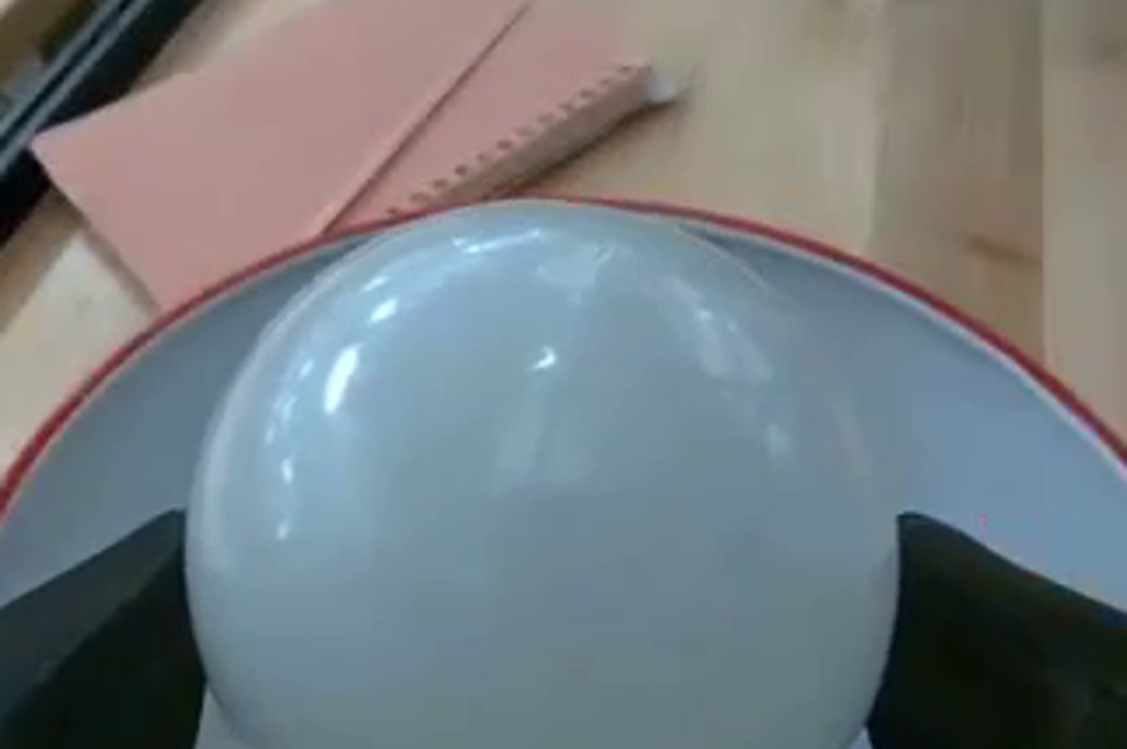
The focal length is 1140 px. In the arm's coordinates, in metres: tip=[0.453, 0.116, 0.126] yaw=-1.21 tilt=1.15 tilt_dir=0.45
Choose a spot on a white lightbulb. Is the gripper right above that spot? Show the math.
White lightbulb: pixel (540, 554)
Where the gripper would land: (540, 568)
Offset right in the image ≈ 0.002 m
Offset up in the image ≈ -0.016 m
Image right, in the arm's axes = (cos(yaw), sin(yaw)) = (cos(-1.21), sin(-1.21)) = (0.353, -0.936)
Image up, in the arm's axes = (-sin(yaw), cos(yaw)) = (0.936, 0.353)
Move = offset right × image right + offset up × image up = 0.002 × (0.353, -0.936) + (-0.016) × (0.936, 0.353) = (-0.014, -0.008) m
New position = tip + move = (0.453, 0.116) + (-0.014, -0.008) = (0.439, 0.108) m
Length of the move = √((-0.014)² + (-0.008)²) = 0.016 m
Lined up (within 0.02 m)? 0.016 < 0.02, so yes
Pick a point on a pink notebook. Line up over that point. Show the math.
Pink notebook: pixel (351, 103)
Where the gripper would land: (540, 568)
Offset right in the image ≈ -0.060 m
Offset up in the image ≈ 0.272 m
Image right, in the arm's axes = (cos(yaw), sin(yaw)) = (cos(-1.21), sin(-1.21)) = (0.353, -0.936)
Image up, in the arm's axes = (-sin(yaw), cos(yaw)) = (0.936, 0.353)
Move = offset right × image right + offset up × image up = -0.060 × (0.353, -0.936) + 0.272 × (0.936, 0.353) = (0.233, 0.152) m
New position = tip + move = (0.453, 0.116) + (0.233, 0.152) = (0.686, 0.268) m
Length of the move = √(0.233² + 0.152²) = 0.278 m
Lined up to begin with (within 0.02 m)? 0.278 ≥ 0.02, so no
